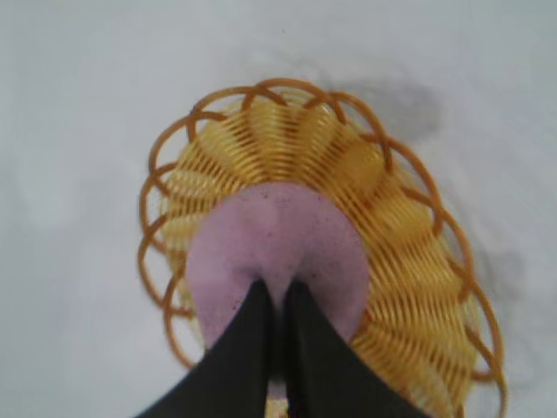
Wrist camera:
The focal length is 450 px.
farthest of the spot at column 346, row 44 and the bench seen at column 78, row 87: The bench seen at column 78, row 87
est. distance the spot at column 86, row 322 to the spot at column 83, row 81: 13.9 cm
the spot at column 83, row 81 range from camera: 25.0 cm
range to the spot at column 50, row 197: 26.1 cm
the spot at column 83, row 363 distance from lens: 26.7 cm
